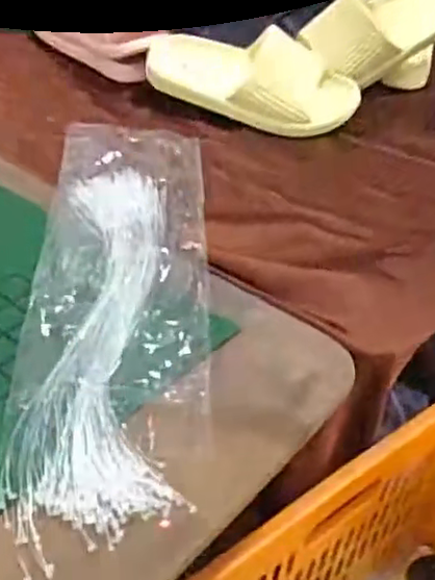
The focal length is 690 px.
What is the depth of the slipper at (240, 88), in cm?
86.2
